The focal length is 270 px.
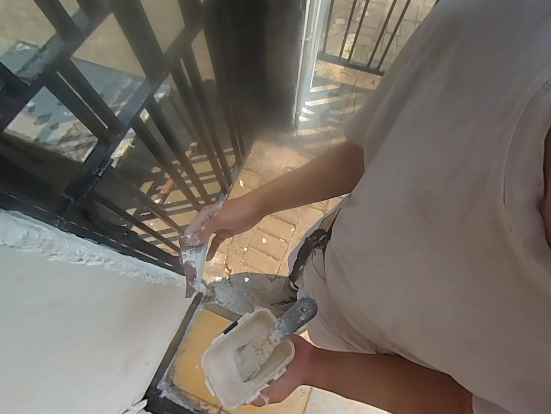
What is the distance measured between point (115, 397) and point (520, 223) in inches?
38.04

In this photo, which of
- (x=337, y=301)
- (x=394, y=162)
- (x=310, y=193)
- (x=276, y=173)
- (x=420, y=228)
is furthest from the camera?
(x=276, y=173)

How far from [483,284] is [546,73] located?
142 mm

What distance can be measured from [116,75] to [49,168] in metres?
0.998

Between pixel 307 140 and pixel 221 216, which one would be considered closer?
pixel 221 216

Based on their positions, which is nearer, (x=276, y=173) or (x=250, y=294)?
(x=250, y=294)

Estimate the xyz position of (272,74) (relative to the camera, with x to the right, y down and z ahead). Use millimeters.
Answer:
(-12, -611, 1231)

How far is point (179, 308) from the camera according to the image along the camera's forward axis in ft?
3.111

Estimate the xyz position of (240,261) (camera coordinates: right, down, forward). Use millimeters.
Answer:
(-191, 300, 1474)

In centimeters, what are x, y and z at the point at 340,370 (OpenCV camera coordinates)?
(10.6, 26.6, 43.3)

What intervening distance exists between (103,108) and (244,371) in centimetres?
58.8

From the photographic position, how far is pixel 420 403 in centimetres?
37.8

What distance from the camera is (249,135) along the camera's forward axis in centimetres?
159.5

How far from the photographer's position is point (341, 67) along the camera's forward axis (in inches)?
69.79

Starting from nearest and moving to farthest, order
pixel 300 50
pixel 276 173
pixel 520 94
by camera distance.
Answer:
pixel 520 94 → pixel 300 50 → pixel 276 173

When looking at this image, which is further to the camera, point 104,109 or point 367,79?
point 367,79

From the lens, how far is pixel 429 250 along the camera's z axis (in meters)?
0.230

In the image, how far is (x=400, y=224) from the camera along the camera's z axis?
0.257 meters

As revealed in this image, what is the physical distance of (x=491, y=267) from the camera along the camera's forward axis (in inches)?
7.34

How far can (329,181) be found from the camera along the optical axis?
0.472 meters

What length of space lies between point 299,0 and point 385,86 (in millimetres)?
837

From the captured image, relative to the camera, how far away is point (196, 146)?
1.638 m

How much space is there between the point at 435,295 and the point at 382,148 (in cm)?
15.8
